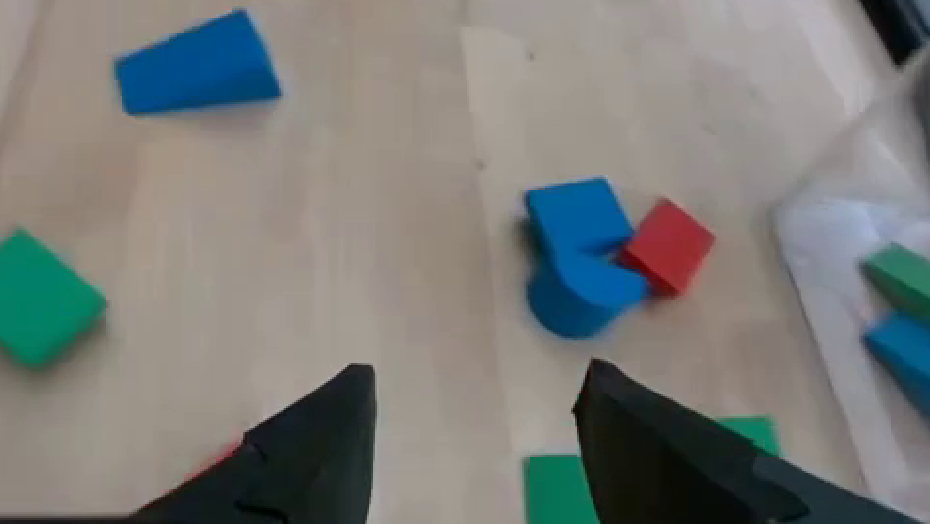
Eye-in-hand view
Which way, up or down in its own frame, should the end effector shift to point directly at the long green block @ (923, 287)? Move down.
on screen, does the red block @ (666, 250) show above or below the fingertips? In the image, the red block @ (666, 250) is above the fingertips.
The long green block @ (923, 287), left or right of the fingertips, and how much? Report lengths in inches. About 8.7 in right, I think.
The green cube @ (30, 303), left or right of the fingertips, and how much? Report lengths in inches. About 5.2 in left, I think.
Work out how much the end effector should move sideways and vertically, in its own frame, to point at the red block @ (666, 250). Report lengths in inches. The alignment correction needed for the red block @ (666, 250) in the tool frame is 3.5 in right and 1.0 in down.
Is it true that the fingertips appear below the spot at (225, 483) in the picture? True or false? False.
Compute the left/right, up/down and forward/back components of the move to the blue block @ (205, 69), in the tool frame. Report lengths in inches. It's 4.0 in left, 1.8 in up and 6.9 in forward in the gripper's frame.
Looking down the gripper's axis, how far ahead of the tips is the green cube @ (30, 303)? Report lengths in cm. Close to 8.2 cm.
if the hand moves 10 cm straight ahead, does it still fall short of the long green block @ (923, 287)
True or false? true
